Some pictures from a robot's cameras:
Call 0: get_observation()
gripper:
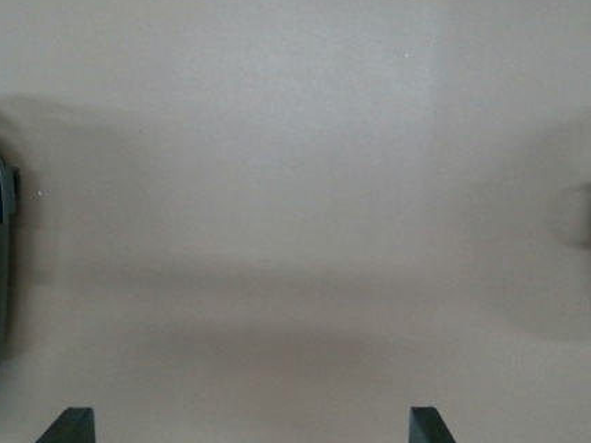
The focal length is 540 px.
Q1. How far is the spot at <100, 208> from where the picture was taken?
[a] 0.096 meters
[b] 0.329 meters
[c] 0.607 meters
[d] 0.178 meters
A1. [c] 0.607 meters

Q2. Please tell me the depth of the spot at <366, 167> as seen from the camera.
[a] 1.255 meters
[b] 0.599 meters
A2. [b] 0.599 meters

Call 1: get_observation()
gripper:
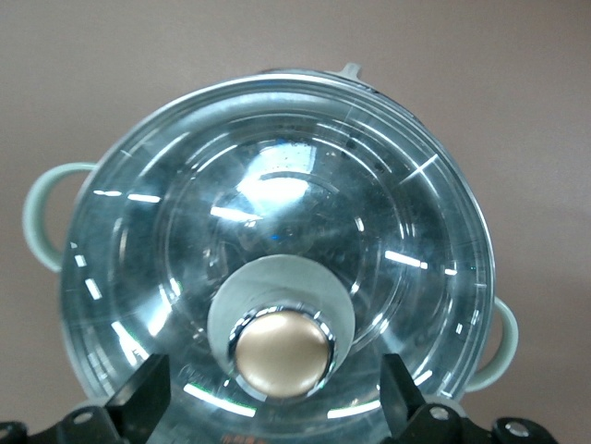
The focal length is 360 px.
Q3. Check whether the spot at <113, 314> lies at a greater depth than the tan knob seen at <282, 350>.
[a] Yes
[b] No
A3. [a] Yes

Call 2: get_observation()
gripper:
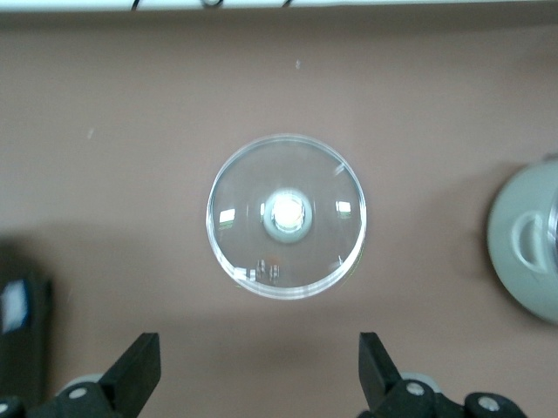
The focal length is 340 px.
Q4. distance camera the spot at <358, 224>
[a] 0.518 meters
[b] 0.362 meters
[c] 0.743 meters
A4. [a] 0.518 meters

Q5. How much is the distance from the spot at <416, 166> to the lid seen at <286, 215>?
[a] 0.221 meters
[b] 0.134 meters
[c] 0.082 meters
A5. [a] 0.221 meters

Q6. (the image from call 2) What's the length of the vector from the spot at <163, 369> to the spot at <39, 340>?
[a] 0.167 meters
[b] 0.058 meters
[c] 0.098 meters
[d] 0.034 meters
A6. [a] 0.167 meters

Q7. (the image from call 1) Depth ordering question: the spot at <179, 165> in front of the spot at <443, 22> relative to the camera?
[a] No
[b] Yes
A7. [b] Yes

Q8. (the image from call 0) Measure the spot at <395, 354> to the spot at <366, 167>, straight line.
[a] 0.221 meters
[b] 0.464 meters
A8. [a] 0.221 meters

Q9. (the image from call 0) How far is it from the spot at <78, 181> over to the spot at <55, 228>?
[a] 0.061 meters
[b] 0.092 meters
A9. [a] 0.061 meters

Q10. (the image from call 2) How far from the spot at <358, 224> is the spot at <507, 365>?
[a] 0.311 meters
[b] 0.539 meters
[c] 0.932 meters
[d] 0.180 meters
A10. [a] 0.311 meters

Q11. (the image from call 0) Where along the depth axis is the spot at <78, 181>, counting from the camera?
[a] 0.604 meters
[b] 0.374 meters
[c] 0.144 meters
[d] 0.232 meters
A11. [a] 0.604 meters

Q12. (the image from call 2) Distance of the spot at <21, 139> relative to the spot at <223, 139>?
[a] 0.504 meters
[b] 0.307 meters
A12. [b] 0.307 meters

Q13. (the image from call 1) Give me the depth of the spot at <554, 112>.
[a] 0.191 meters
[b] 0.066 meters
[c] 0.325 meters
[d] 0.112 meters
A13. [c] 0.325 meters

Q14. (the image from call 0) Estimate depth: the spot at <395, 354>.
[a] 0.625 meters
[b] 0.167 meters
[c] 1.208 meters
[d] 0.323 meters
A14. [a] 0.625 meters

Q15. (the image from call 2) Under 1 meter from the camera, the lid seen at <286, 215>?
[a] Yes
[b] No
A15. [a] Yes

